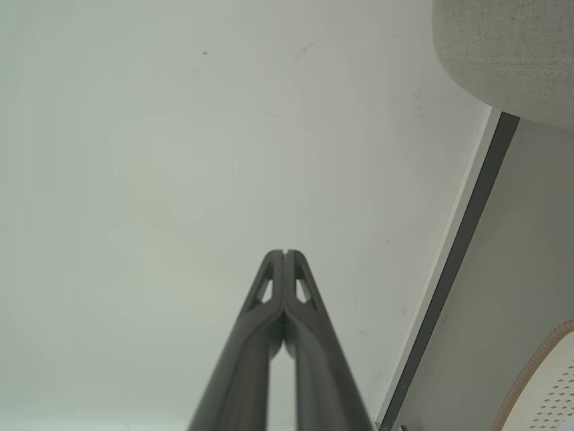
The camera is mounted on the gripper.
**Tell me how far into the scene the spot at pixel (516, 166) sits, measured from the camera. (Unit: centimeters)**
approx. 63.0 centimetres

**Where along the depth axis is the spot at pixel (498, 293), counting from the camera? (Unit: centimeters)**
approx. 64.2 centimetres

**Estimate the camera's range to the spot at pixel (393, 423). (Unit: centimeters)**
approx. 100.8 centimetres

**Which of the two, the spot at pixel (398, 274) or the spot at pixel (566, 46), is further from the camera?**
the spot at pixel (398, 274)

